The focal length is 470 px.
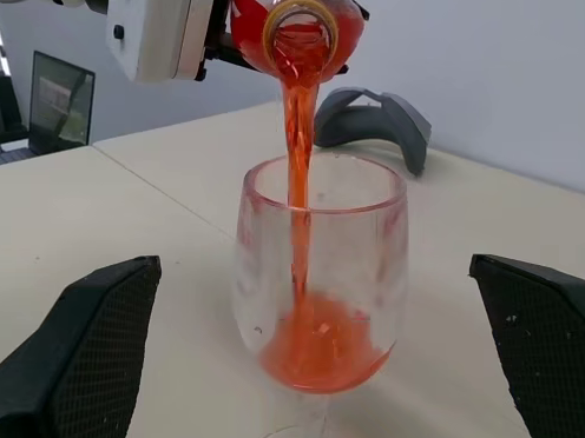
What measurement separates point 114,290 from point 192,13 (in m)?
0.129

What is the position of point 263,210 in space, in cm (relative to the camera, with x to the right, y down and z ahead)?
(-0.9, -0.3, 14.7)

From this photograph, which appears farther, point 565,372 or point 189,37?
point 189,37

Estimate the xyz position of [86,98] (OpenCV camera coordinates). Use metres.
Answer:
(-0.367, -0.217, 0.816)

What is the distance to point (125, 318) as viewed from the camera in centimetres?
7.9

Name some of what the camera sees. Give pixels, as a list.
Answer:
- drink (314, 350)

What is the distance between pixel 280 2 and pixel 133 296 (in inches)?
5.57

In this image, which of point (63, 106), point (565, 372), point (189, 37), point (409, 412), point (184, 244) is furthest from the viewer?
point (63, 106)

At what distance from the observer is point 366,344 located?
165 millimetres

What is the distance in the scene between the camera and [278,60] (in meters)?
0.188

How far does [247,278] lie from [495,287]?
0.292ft

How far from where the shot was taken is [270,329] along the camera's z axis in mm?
163

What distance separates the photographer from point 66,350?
6.1 centimetres

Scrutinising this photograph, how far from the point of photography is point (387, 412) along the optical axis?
0.921 ft

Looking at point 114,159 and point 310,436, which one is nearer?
point 310,436

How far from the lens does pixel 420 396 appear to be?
0.957ft

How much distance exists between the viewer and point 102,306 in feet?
0.231

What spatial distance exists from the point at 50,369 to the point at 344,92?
58.2 cm
